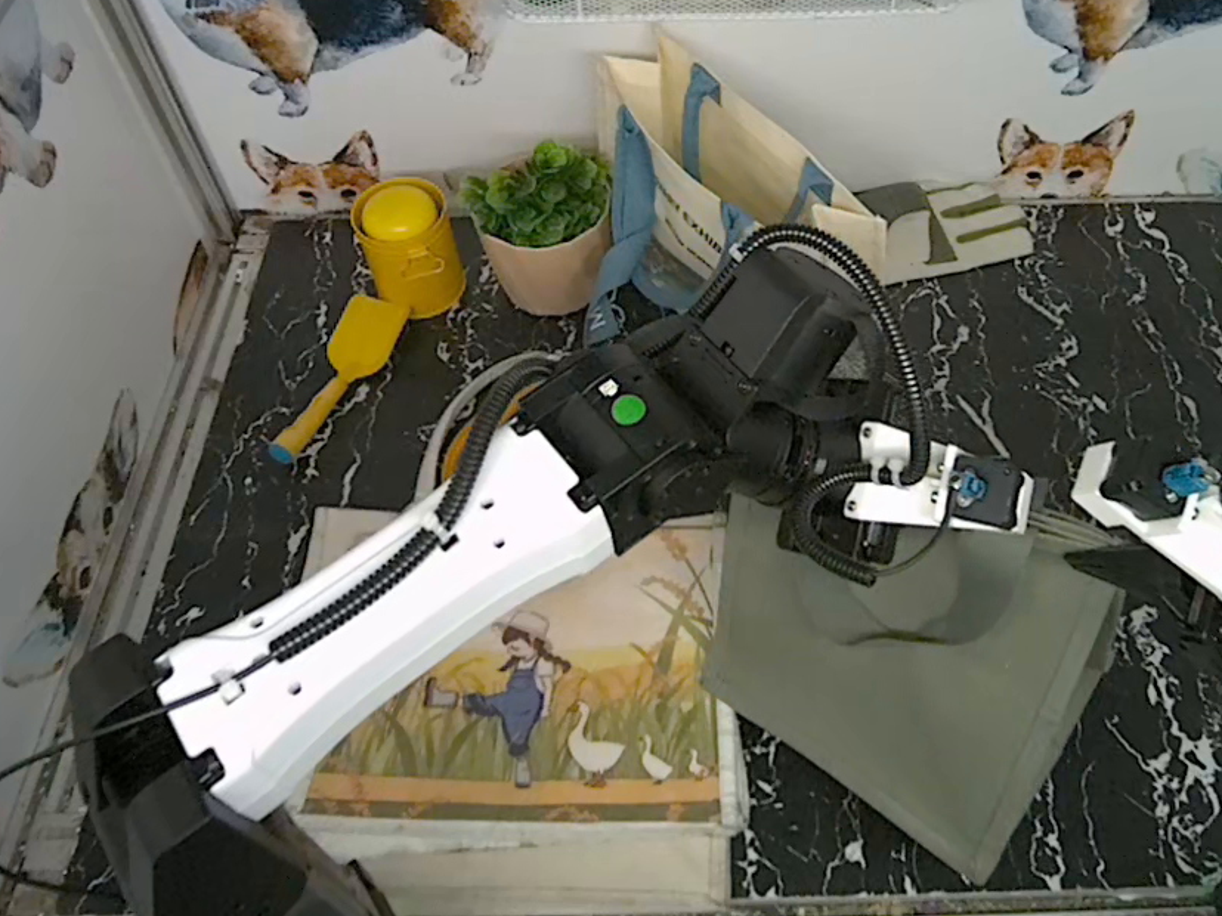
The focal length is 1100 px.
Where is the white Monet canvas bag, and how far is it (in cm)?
(683, 859), 79.8 cm
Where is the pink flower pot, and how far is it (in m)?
(553, 279), 1.091 m
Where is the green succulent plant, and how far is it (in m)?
(556, 194), 1.050 m
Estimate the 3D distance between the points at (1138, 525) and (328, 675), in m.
0.37
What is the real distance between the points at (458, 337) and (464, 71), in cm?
27.3
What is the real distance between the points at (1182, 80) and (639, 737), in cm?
85.1
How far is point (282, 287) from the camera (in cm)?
117.9
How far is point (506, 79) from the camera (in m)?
1.12
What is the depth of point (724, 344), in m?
0.52
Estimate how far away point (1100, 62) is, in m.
1.15
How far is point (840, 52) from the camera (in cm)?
112.2
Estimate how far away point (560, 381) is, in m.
0.50
